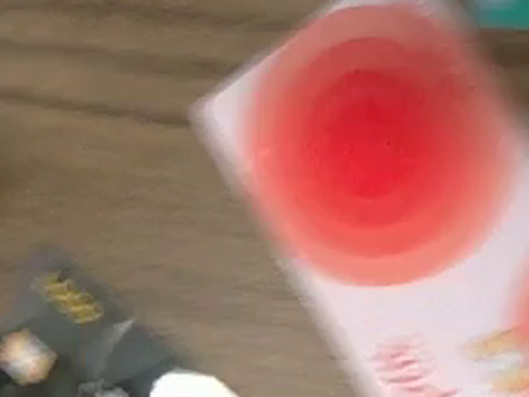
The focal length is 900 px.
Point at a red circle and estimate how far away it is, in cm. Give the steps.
Position in the image: (414, 204)
Edges: (296, 35), (458, 257)
Size in pixels = √((458 - 296)² + (257 - 35)²) = 275 px
Real size ≈ 5.3 cm
Distance from the camera = focal length × real size / size in pixels = 900 × 5.3 / 275 = 17.3 cm
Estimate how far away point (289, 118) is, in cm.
17.9
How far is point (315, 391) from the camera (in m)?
0.187
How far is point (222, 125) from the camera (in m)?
0.185
